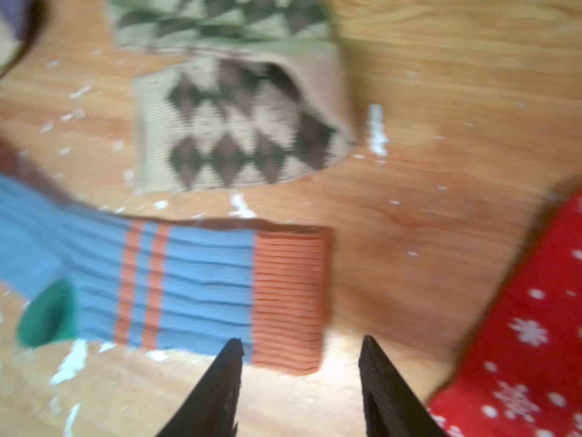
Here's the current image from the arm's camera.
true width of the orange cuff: 1.8 in
